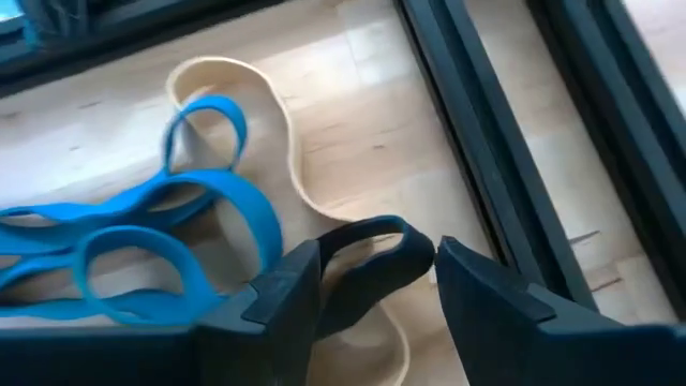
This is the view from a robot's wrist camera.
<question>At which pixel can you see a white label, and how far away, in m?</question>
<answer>No white label in view.</answer>
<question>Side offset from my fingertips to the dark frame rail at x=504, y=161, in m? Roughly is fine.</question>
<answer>right: 0.05</answer>
